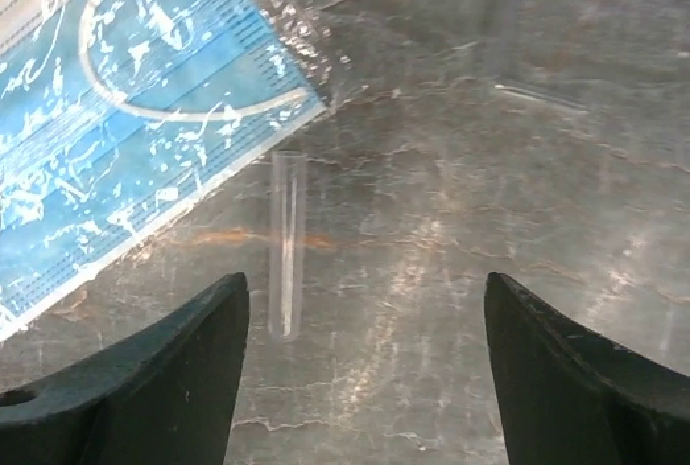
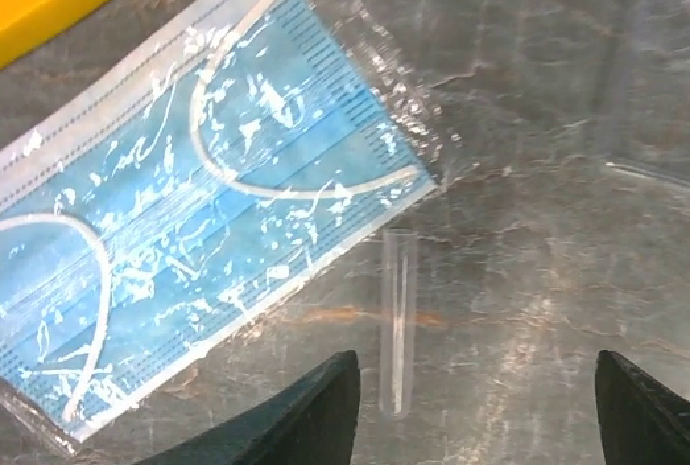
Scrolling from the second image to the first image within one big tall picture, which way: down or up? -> down
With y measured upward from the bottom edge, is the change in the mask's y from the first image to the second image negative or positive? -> negative
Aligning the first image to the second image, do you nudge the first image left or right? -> right
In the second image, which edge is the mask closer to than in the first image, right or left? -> right
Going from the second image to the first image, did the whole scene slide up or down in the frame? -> up
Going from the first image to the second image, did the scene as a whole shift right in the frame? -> yes
